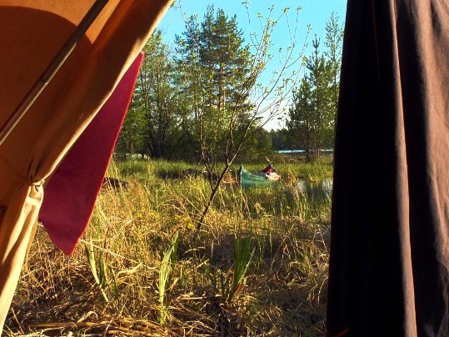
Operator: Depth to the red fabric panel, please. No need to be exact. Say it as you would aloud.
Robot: one hundred eighty-three centimetres
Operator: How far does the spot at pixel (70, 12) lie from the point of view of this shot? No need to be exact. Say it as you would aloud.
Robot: one hundred fifty-six centimetres
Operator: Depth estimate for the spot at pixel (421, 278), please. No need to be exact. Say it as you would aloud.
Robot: one hundred forty-five centimetres
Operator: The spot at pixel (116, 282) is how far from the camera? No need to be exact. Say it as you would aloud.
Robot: two hundred sixty-six centimetres
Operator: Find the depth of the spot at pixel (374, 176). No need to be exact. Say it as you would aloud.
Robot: one hundred forty-eight centimetres
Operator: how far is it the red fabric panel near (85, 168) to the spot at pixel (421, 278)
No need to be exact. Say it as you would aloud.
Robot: one hundred three centimetres
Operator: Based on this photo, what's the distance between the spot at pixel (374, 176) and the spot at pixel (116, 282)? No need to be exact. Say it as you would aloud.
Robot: one hundred fifty-six centimetres
